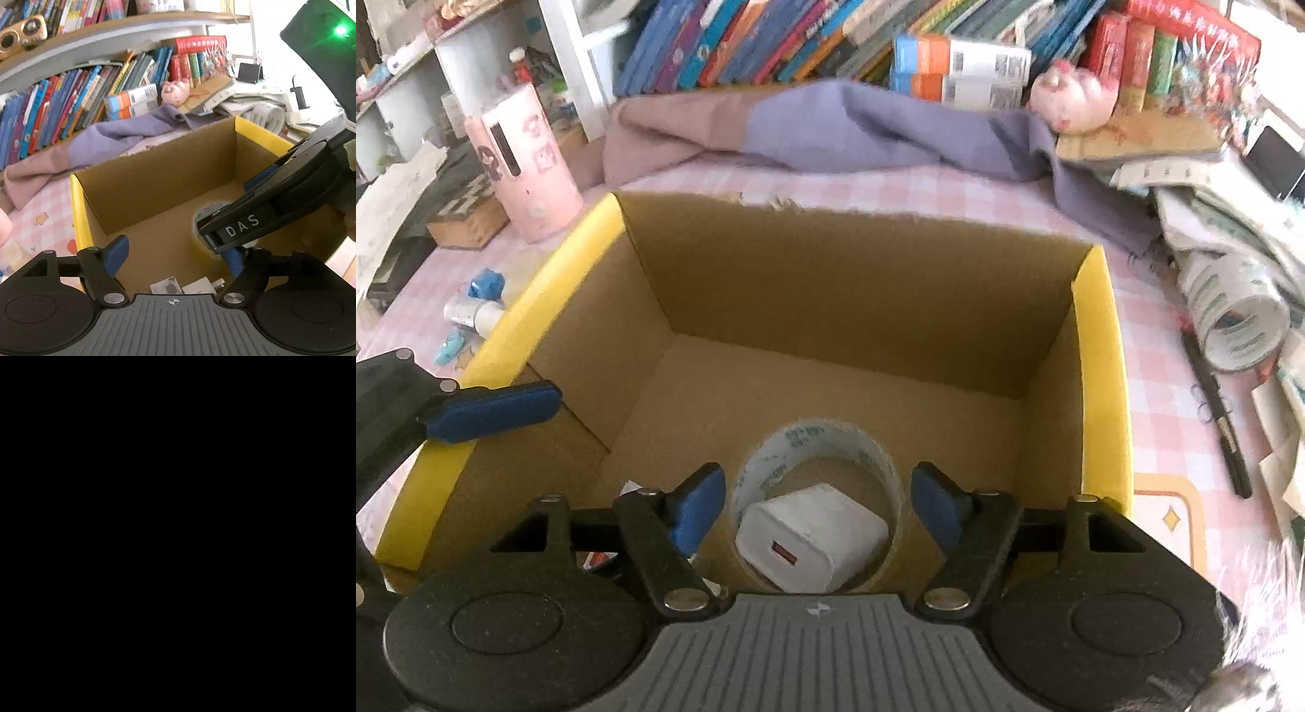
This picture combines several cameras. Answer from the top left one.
[request] Say whether the small white plug at pixel (201, 284) sits closer to the lens than the spot at (213, 105) does. (yes/no)
[reply] yes
[request] Distance between the small white plug at pixel (201, 284) and the spot at (183, 233) please
Answer in cm. Digits only.
[reply] 9.8
[request] does the camera sit more than 47 centimetres from the paper tag at pixel (166, 288)
(yes/no)
[reply] no
[request] Do you think the spot at (188, 142) or the spot at (216, 197) is closer to the camera?
[reply] spot at (188, 142)
[request] What's the distance from my viewpoint to the spot at (225, 249)? Answer in cm. Digits only.
[reply] 11.3
[request] How far back from the spot at (251, 141) is the spot at (105, 63) along the optical axis? Answer in cm. Digits only.
[reply] 22.2
[request] What's the range from the camera to the spot at (183, 233)? Answer in cm. Digits only.
[reply] 27.8
[request] Between the spot at (213, 105) and the paper tag at pixel (166, 288), how far is it? Answer in cm. Digits only.
[reply] 44.2
